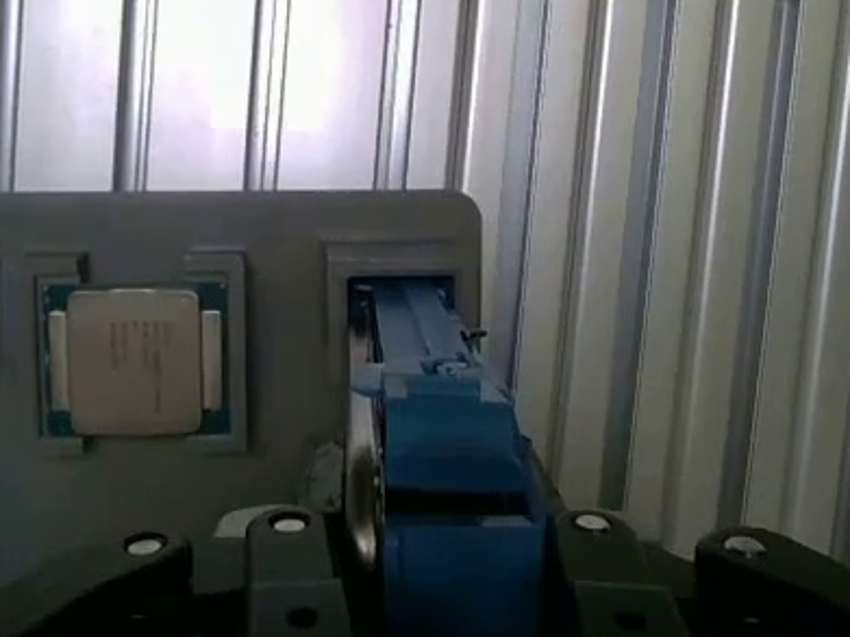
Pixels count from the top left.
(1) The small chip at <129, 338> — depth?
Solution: ~236 mm
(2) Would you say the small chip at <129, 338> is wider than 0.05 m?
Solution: No
